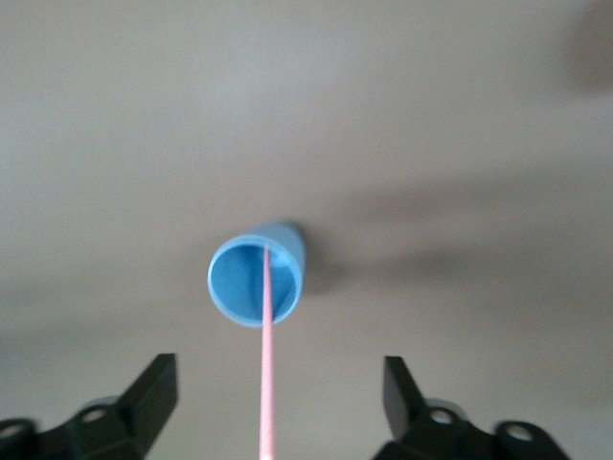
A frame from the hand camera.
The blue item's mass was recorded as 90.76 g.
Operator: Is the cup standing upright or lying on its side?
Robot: Its open mouth faces the camera, with a pink stick across the opening.
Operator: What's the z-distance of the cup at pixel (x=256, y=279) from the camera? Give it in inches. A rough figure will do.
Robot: 16 inches
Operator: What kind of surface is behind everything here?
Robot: A plain, smooth greyish surface
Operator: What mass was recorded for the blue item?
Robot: 90.76 g
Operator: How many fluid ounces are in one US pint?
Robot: 16 fluid ounces
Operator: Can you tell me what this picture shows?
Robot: A light blue cup and a thin pink stick are seen between two black gripper fingers, against a plain grey surface with soft shadows.
